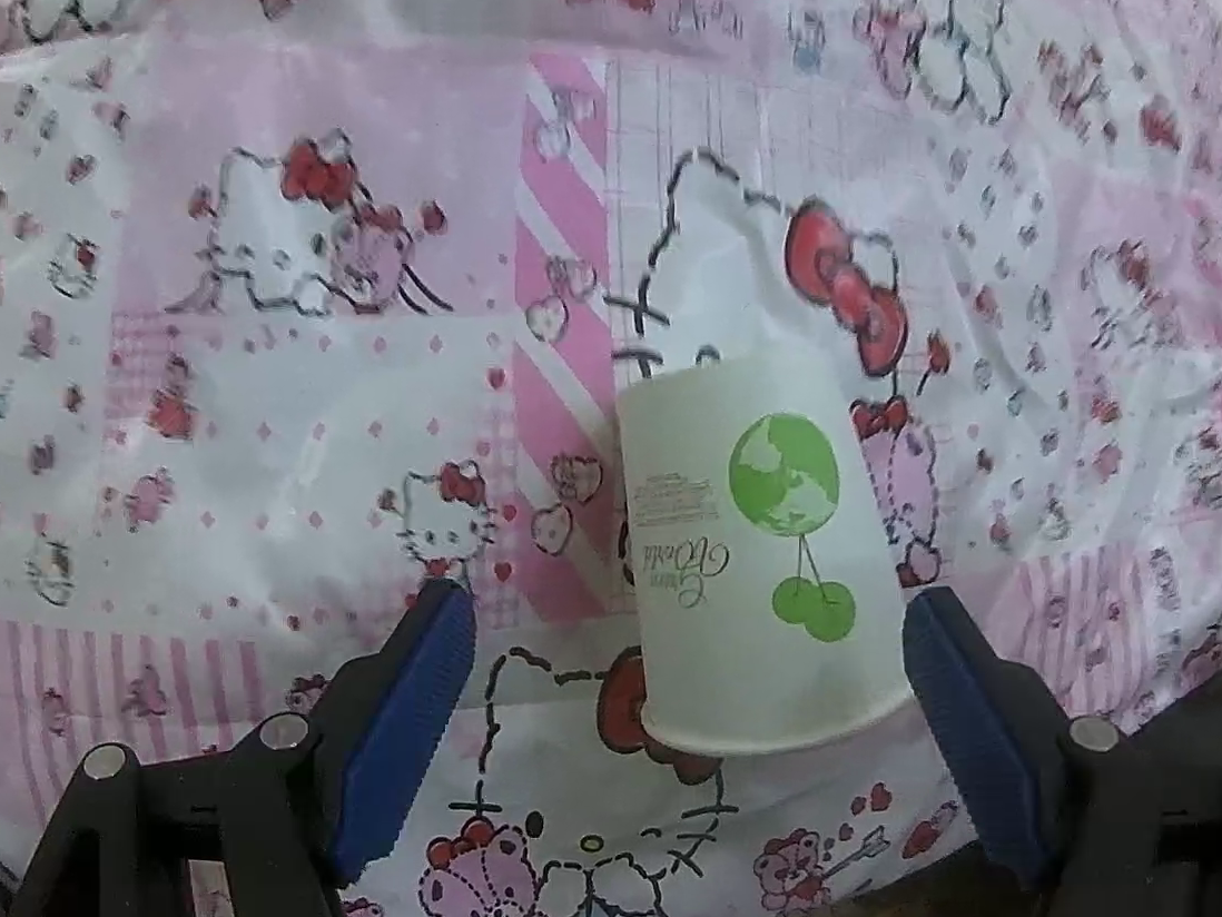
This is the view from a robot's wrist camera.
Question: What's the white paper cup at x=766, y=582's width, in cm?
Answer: 5.5

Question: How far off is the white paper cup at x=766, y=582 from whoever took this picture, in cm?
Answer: 13.2

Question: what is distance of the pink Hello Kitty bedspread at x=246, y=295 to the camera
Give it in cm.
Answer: 15.3

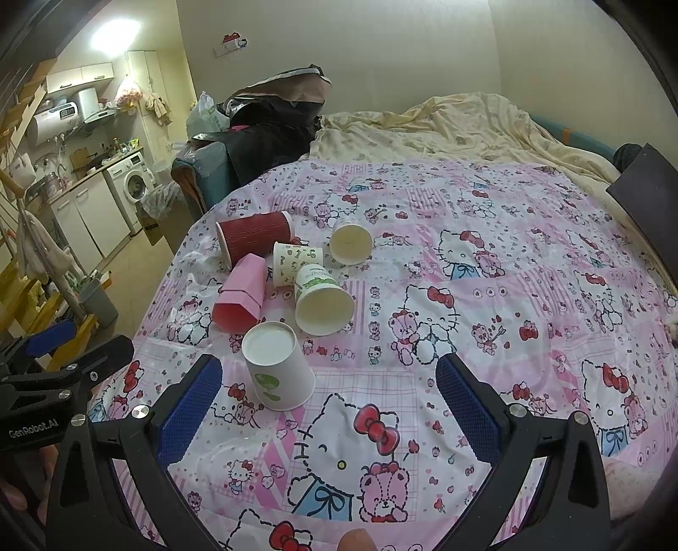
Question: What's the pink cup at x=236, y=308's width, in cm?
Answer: 6.1

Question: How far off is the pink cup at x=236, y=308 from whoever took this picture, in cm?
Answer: 31.8

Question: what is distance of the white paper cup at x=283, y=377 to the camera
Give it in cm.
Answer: 22.4

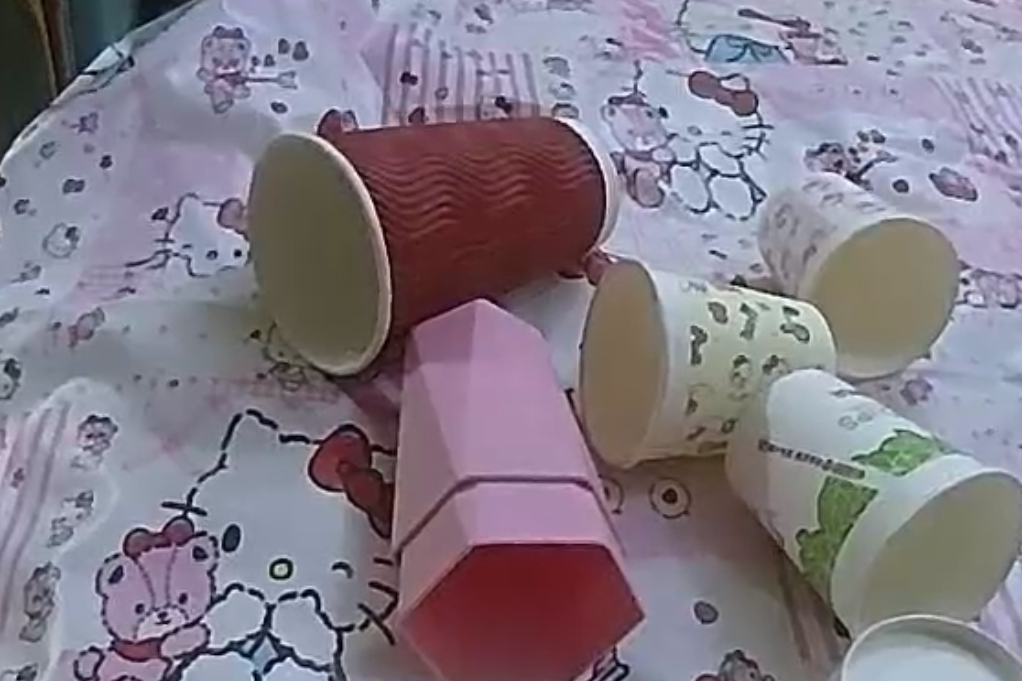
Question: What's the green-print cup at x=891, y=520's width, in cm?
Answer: 5.7

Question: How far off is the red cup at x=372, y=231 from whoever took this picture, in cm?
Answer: 35.5

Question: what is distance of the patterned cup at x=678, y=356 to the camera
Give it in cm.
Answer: 34.9

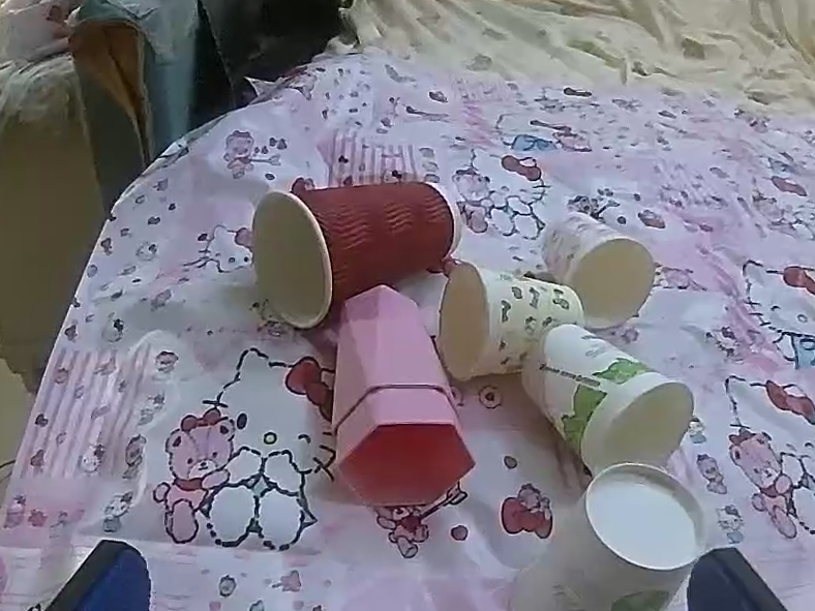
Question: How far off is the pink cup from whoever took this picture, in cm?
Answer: 30.1

